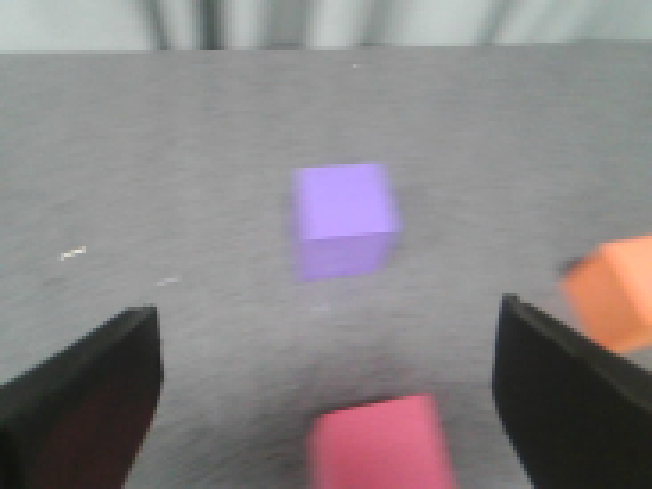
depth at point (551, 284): 15.5in
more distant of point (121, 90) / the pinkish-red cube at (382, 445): Point (121, 90)
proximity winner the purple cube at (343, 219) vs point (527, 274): The purple cube at (343, 219)
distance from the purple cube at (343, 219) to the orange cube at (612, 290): 7.6in
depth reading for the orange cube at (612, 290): 13.7in
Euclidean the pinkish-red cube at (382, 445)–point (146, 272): 8.1in
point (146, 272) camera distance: 14.3in
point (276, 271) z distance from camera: 14.7in
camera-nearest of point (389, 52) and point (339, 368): Point (339, 368)
